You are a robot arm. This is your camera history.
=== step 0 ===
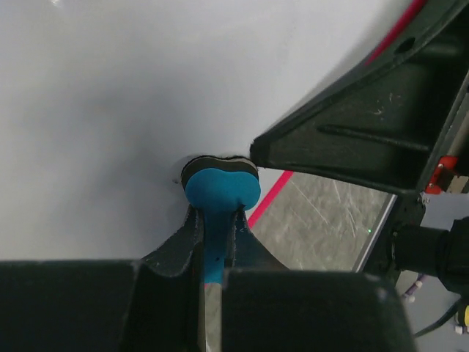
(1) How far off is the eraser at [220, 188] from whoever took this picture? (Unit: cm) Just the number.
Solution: 13.3
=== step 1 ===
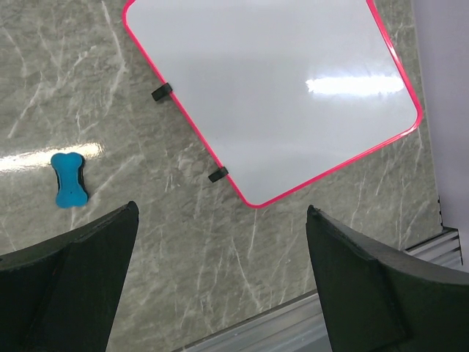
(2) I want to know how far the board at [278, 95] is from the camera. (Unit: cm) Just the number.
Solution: 39.7
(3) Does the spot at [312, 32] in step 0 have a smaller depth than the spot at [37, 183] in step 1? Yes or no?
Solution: yes
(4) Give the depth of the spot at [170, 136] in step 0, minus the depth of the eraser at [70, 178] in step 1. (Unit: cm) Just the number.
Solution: -25.3
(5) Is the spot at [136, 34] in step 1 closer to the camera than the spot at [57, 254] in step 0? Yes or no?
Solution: no
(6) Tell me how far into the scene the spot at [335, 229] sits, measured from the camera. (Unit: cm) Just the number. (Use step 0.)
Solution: 34.5
